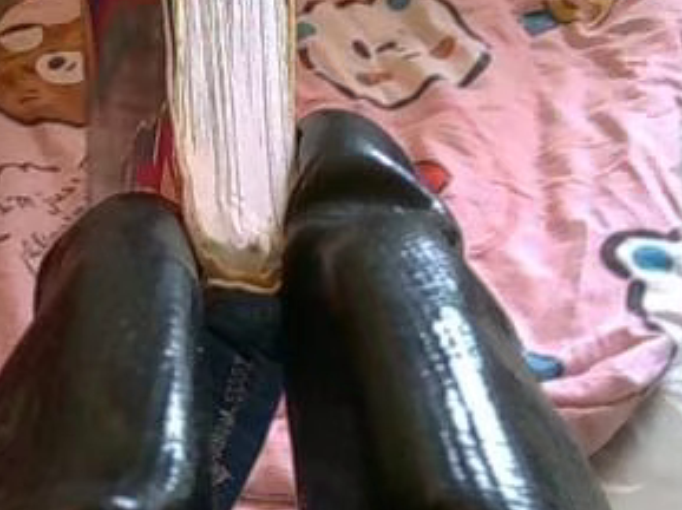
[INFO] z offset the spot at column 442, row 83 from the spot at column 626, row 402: 11 inches.
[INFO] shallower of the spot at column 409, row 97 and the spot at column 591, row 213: The spot at column 591, row 213.
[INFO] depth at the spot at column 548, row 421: 3 inches.
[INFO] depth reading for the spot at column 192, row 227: 3 inches.
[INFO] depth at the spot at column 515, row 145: 31 inches.
